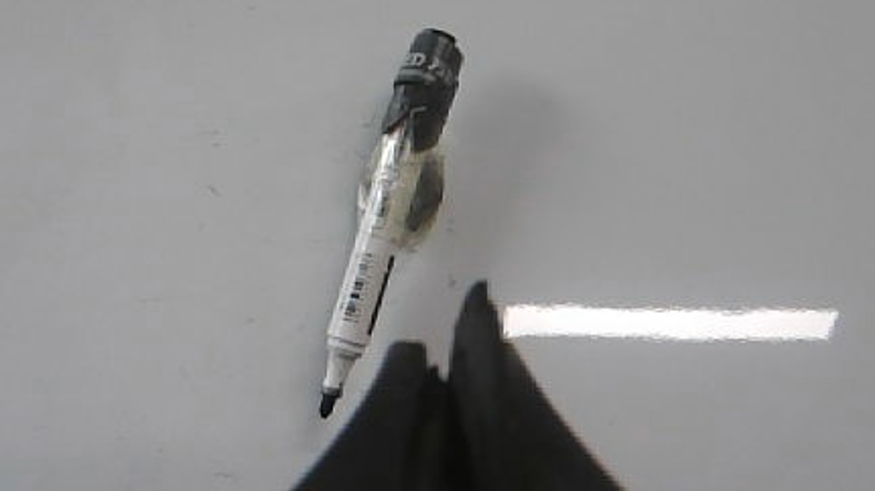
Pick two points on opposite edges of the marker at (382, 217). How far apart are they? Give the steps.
Physical span ≈ 13.6 cm
Endpoints: (320, 410), (442, 33)
Span in the image = √((442 - 320)² + (410 - 33)²) = 396 px
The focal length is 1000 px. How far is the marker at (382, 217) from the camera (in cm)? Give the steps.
Distance = focal length × physical span / span in the image = 1000 × 13.6 / 396 = 34.3 cm
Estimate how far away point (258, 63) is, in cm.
37.6
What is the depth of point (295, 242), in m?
0.363
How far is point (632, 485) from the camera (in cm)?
34.5
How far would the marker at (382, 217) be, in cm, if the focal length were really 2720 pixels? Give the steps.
Distance = focal length × physical span / span in the image = 2720 × 13.6 / 396 = 93.4 cm
